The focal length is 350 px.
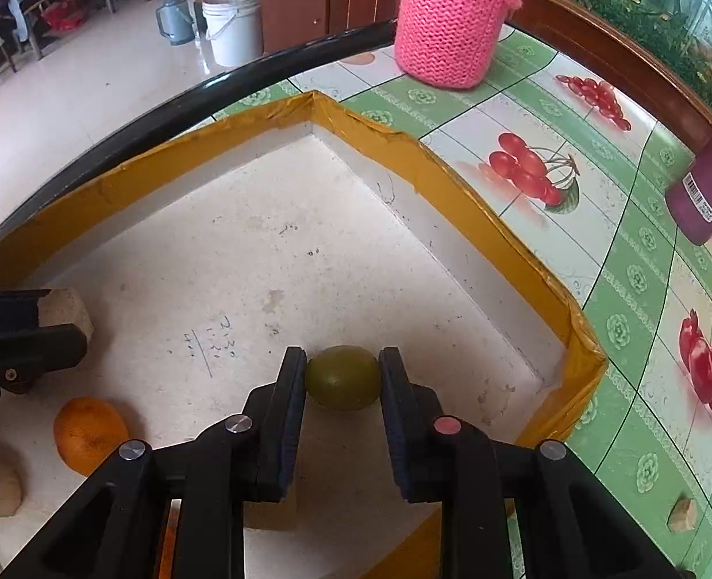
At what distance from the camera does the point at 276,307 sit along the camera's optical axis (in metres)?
0.143

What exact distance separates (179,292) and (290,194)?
71mm

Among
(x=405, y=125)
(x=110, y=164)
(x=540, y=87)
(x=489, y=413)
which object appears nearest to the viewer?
(x=489, y=413)

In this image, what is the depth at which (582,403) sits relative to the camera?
0.096m

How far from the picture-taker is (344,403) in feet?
0.366

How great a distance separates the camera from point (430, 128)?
0.671ft

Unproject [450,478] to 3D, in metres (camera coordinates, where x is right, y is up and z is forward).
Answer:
(0.021, -0.042, 0.069)

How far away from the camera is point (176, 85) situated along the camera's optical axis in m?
1.349

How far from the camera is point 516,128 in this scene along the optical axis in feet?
0.716

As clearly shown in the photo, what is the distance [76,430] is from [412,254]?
0.511 ft

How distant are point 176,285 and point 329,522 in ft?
0.382

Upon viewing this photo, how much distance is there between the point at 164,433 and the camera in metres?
0.115

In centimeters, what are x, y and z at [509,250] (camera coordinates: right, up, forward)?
(5.5, 1.3, 11.8)

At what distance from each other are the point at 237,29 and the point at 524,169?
1.646 m

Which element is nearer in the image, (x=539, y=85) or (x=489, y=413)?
(x=489, y=413)

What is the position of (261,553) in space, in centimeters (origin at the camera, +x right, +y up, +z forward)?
(-3.3, -9.8, 10.0)

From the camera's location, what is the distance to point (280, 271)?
15.0cm

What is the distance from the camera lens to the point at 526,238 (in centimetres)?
17.4

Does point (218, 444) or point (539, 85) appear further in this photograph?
point (539, 85)

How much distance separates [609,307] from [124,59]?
247.9 centimetres

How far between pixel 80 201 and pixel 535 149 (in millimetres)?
272

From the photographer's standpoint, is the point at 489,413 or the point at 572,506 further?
the point at 489,413

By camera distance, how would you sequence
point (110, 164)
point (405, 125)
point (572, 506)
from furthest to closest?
point (405, 125) > point (110, 164) > point (572, 506)
